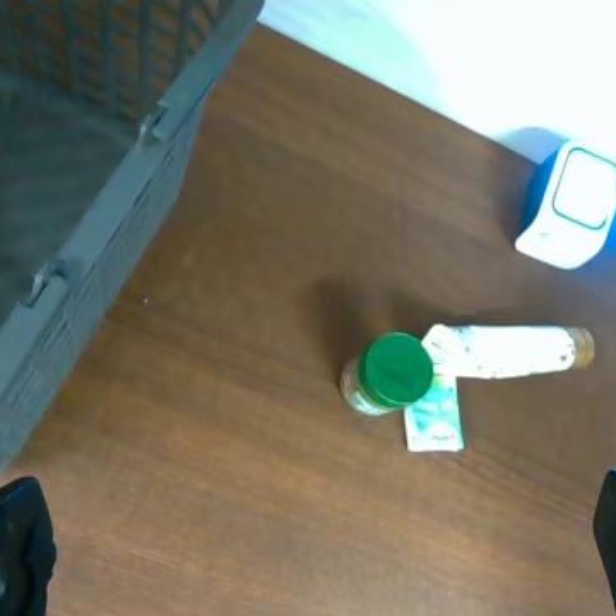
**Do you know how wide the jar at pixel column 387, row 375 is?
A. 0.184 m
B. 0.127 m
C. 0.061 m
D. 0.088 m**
C

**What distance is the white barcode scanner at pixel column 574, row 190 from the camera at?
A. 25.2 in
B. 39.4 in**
A

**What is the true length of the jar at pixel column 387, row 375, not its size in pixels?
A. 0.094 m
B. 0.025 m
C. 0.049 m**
A

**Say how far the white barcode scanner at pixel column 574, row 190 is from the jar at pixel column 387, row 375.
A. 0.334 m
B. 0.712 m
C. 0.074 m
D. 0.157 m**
A

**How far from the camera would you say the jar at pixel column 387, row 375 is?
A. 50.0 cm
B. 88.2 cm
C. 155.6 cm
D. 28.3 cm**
A

